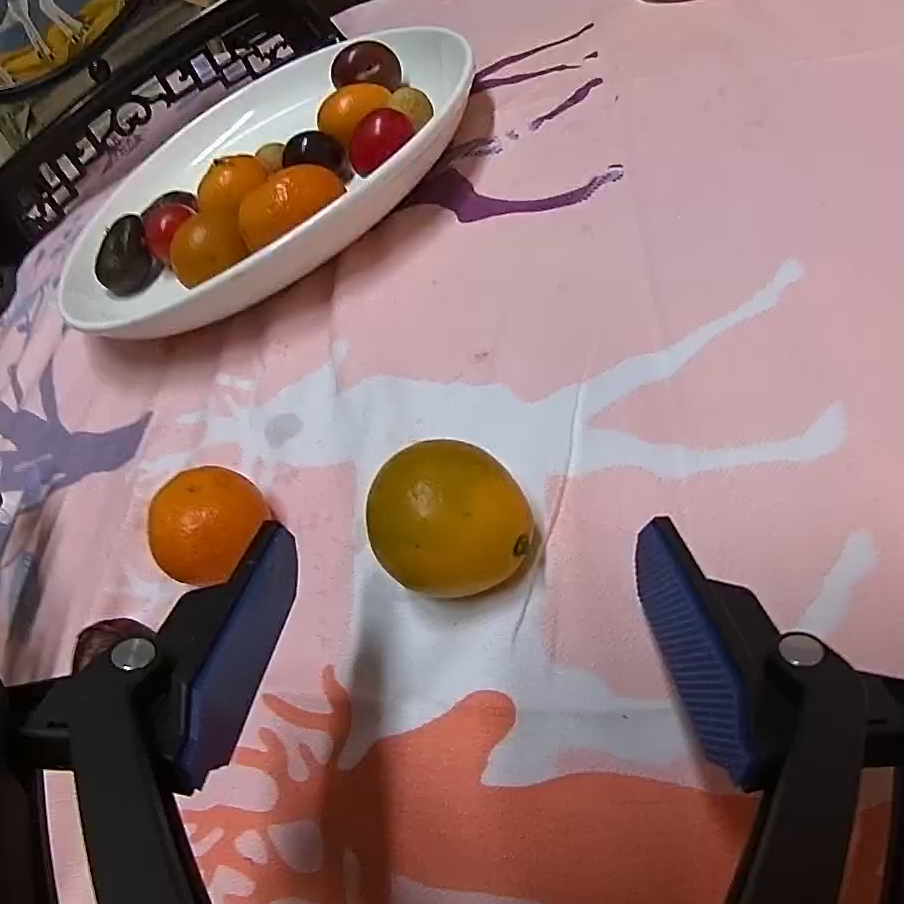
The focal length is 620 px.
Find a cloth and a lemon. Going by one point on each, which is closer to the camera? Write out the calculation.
Cloth: pixel (804, 262), depth: about 16.3 cm
Lemon: pixel (448, 515), depth: about 12.7 cm
Comparison: 12.7 < 16.3
Answer: lemon
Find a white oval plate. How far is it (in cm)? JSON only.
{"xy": [281, 100], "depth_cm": 37.6}
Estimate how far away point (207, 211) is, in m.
0.266
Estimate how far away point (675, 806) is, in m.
0.094
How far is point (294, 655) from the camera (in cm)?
14.6
